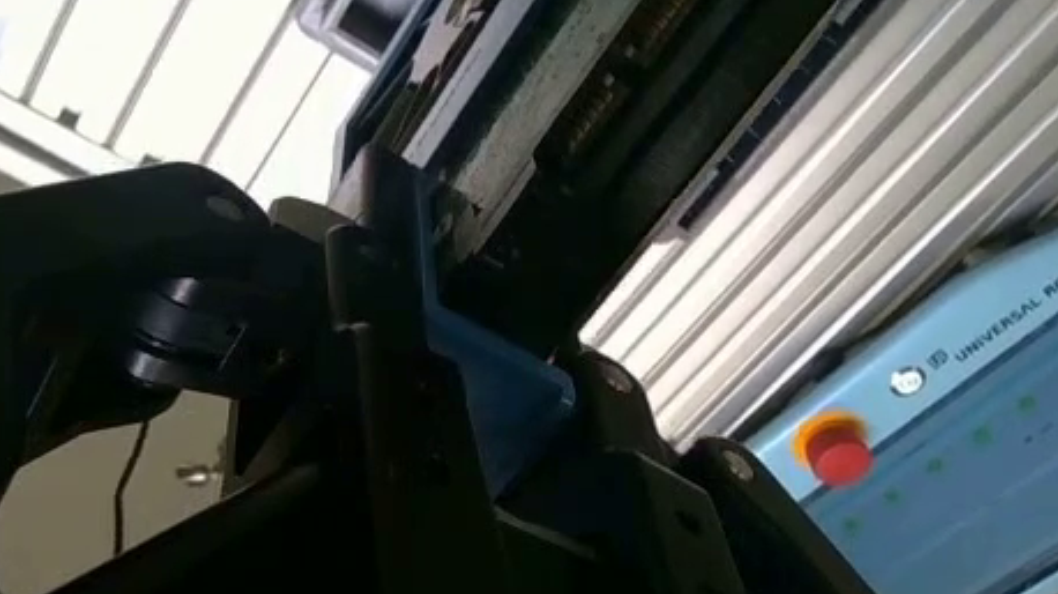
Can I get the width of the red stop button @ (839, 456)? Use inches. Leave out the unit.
1.1
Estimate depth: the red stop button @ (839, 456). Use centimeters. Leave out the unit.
45.2
